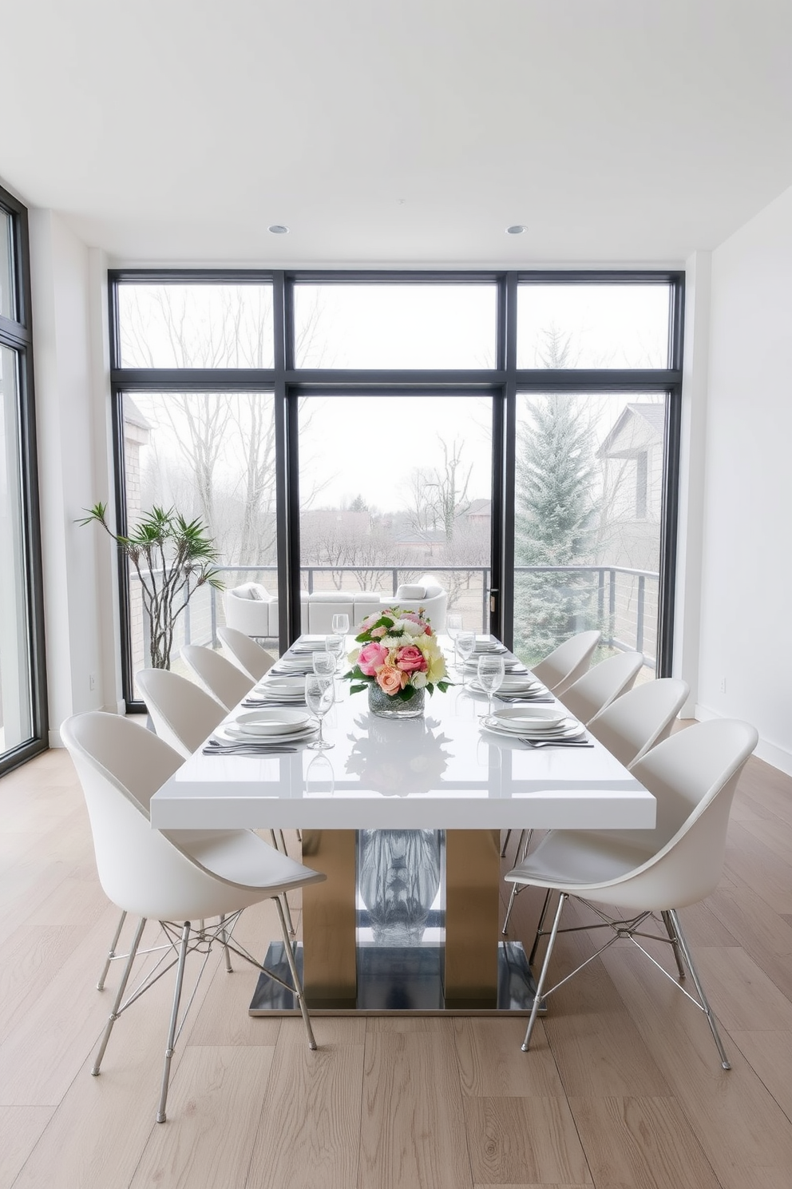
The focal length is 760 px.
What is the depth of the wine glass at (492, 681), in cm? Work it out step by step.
Edge pixels: (489, 654), (489, 715)
True size ≈ 17.1 cm
Size in pixels = 715 - 654 = 61 px
Depth = focal length × true size / size in pixels = 760 × 17.1 / 61 = 213.0 cm
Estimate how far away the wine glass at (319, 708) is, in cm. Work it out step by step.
Edge pixels: (319, 675), (318, 750)
True size ≈ 18.6 cm
Size in pixels = √((319 - 318)² + (750 - 675)²) = 75 px
Depth = focal length × true size / size in pixels = 760 × 18.6 / 75 = 188.5 cm
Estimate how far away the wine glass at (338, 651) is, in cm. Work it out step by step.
Edge pixels: (338, 633), (338, 671)
True size ≈ 13.5 cm
Size in pixels = 671 - 633 = 38 px
Depth = focal length × true size / size in pixels = 760 × 13.5 / 38 = 270.0 cm
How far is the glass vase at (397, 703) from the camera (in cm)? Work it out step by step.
Edge pixels: (368, 699), (424, 705)
True size ≈ 16.5 cm
Size in pixels = √((424 - 368)² + (705 - 699)²) = 56 px
Depth = focal length × true size / size in pixels = 760 × 16.5 / 56 = 223.9 cm
